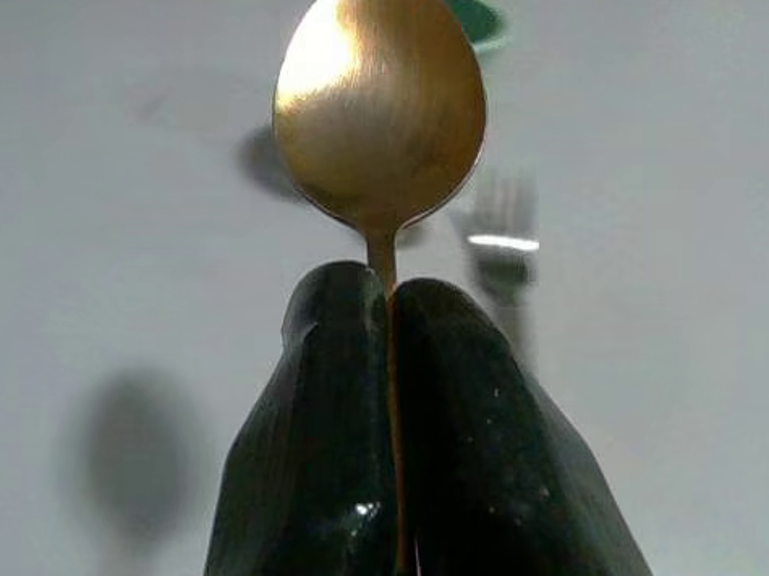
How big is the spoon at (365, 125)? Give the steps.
Physical size: about 4.8 cm
Endpoints: (316, 202), (445, 4)
Size in the image = sqrt((445 - 316)^2 + (202 - 4)^2) = 236 px
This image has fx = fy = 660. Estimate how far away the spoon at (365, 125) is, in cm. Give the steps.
Distance = focal length * physical size / size in the image = 660 * 4.8 / 236 = 13.4 cm
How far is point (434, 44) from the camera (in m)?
0.130
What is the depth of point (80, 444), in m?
0.202
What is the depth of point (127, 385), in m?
0.219
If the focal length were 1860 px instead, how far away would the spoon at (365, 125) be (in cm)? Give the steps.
Distance = focal length * physical size / size in the image = 1860 * 4.8 / 236 = 37.8 cm
